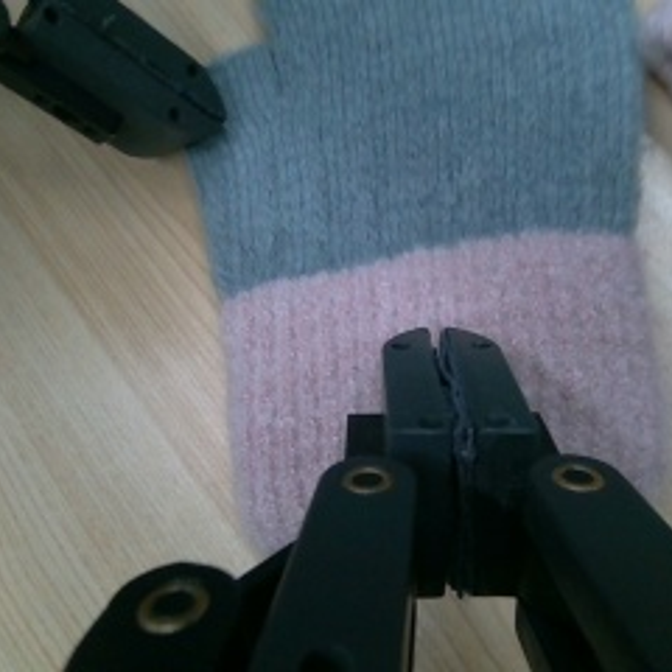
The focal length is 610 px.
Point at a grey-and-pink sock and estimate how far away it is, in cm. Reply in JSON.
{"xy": [418, 175], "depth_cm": 13.1}
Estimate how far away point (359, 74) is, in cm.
13.6
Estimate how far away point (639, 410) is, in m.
0.116
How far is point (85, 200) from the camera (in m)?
0.154
